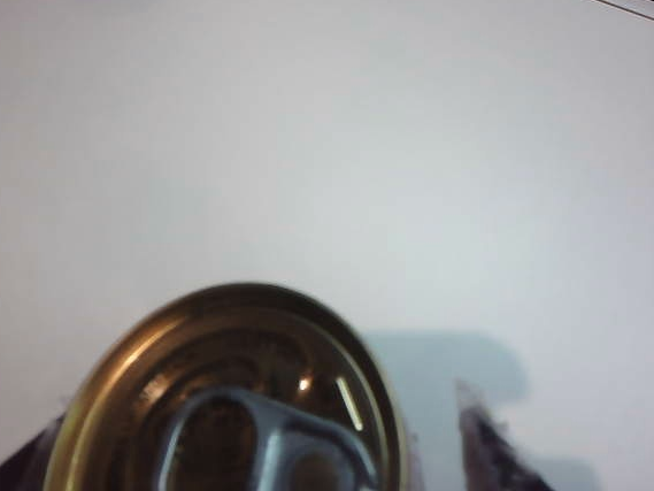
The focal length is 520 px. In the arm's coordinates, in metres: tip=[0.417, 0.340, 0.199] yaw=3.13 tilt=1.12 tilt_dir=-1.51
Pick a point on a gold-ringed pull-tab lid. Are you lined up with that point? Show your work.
Gold-ringed pull-tab lid: pixel (232, 399)
Spot straight below the gripper: (271, 416)
Offset right in the picture ~ -0.002 m
Offset up in the picture ~ -0.001 m
Picture right, in the arm's axes = (cos(yaw), sin(yaw)) = (cos(3.13), sin(3.13)) = (-1.000, 0.012)
Picture up, in the arm's axes = (-sin(yaw), cos(yaw)) = (-0.012, -1.000)
Move = offset right * picture right + offset up * picture up = -0.002 * (-1.000, 0.012) + (-0.001) * (-0.012, -1.000) = (0.002, 0.001) m
Target = tip + move = (0.417, 0.340) + (0.002, 0.001) = (0.419, 0.341) m
Length of the move = sqrt(0.002**2 + 0.001**2) = 0.002 m
Lined up (within 0.02 m)? 0.002 < 0.02, so yes
